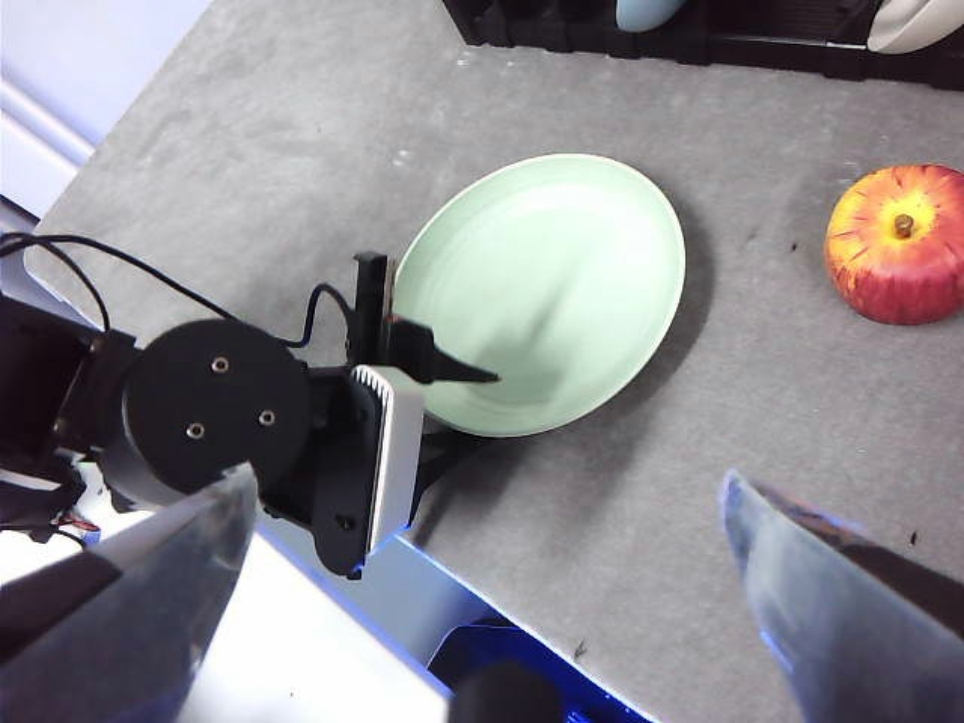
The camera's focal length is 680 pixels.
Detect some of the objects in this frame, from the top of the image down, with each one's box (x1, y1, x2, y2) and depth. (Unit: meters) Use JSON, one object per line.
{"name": "black dish rack", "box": [443, 0, 964, 90], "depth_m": 0.408}
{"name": "light green plate", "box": [393, 155, 685, 437], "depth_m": 0.445}
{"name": "red yellow apple", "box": [824, 164, 964, 324], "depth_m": 0.301}

